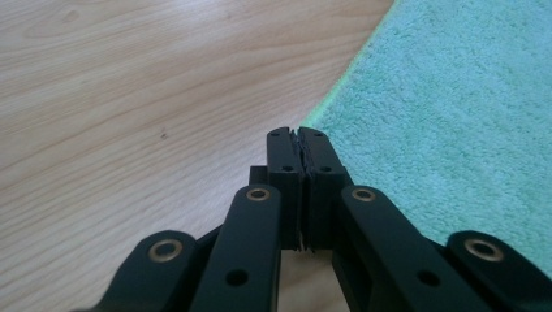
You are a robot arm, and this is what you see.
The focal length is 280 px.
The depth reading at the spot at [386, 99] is 132 mm.
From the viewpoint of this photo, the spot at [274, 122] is 133 mm away.
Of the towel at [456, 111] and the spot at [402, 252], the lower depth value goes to the spot at [402, 252].
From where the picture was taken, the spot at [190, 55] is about 145 mm away.
